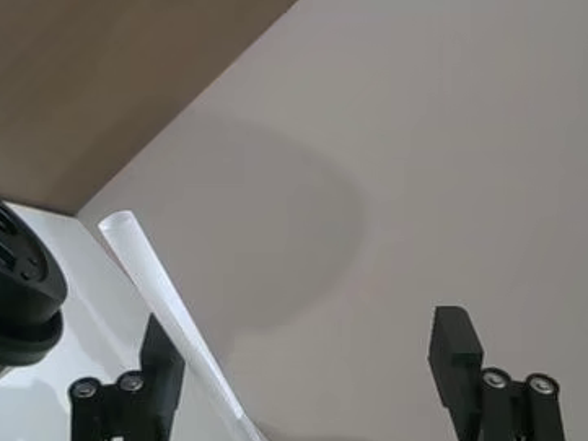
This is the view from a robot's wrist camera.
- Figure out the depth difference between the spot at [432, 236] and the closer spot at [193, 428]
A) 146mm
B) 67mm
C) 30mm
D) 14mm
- A
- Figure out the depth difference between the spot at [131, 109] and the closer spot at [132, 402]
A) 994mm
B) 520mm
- B
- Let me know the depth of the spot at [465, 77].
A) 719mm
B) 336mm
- A
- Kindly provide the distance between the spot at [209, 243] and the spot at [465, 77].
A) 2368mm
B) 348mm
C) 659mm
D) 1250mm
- B
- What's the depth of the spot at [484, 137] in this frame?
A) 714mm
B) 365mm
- A
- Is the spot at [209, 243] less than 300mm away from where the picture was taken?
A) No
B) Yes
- A
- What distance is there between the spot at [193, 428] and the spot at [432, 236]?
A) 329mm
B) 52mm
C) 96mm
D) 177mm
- A
